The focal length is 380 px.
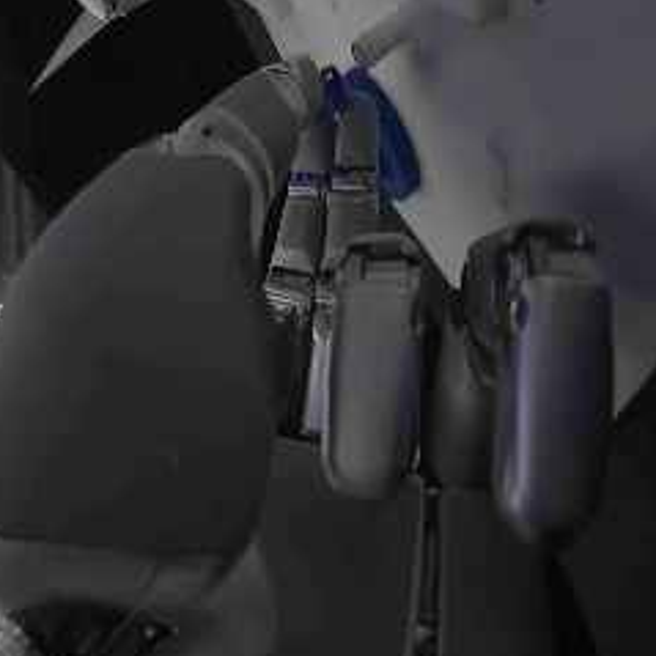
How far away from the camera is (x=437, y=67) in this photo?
10.1 cm

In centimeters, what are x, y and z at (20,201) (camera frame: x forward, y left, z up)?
(215.1, 239.3, 70.4)

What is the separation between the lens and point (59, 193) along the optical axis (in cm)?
118.0

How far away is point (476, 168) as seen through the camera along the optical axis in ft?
0.386

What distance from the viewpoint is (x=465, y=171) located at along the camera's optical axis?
0.126 m

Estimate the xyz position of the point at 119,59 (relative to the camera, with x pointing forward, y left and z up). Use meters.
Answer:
(1.004, 0.715, 0.751)

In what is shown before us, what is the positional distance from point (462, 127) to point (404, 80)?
0.033 meters

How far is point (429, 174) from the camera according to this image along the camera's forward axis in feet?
0.527

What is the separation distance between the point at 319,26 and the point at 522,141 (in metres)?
0.142

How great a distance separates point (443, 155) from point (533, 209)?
0.049 metres

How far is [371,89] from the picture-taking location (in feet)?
0.503

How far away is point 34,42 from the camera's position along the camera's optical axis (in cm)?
83.2

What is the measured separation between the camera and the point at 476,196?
129 millimetres

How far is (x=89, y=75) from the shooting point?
0.991 metres

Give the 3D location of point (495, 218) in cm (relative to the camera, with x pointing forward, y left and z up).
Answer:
(12.4, -6.0, 2.7)
